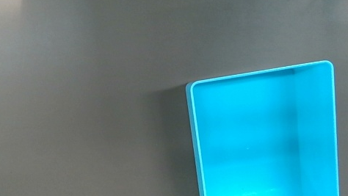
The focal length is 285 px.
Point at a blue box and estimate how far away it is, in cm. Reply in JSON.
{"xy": [264, 153], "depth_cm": 56.8}
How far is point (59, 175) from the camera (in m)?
0.558
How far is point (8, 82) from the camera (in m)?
0.534
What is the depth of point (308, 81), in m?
0.519
